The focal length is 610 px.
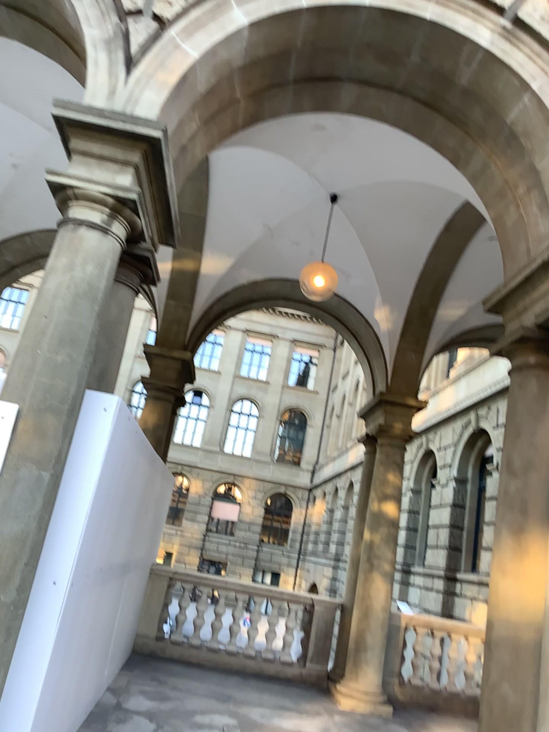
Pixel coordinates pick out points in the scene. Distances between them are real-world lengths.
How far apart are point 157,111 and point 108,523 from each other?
258 cm

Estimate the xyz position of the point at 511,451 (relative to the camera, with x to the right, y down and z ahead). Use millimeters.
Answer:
(1531, 601, 3904)

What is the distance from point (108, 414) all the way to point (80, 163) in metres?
1.40

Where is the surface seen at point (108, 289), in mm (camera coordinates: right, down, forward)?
(-1008, -424, 3715)

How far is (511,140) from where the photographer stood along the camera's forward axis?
163 inches

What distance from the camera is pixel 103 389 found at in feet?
12.3

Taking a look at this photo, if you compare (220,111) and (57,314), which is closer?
(57,314)

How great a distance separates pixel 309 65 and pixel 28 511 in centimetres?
341

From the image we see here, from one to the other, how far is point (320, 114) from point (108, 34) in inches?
71.0

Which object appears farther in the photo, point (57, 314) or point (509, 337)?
point (509, 337)

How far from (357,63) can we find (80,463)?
3.26 meters

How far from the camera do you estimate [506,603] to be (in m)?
3.62

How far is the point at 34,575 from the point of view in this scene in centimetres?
306

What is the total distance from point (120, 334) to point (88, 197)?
0.94 metres

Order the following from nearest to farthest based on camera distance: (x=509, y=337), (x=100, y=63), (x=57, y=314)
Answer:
(x=57, y=314) → (x=100, y=63) → (x=509, y=337)

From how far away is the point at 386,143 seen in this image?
4.95 metres

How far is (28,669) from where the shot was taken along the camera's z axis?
2980 millimetres

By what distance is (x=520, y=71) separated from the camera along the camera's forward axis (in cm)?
379

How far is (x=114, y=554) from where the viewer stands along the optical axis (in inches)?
178

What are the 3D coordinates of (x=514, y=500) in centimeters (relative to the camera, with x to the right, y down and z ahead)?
(149, 88, 376)

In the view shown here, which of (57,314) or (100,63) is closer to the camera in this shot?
(57,314)

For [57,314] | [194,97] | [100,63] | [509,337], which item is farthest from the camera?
[509,337]

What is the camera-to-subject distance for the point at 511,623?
3557 mm
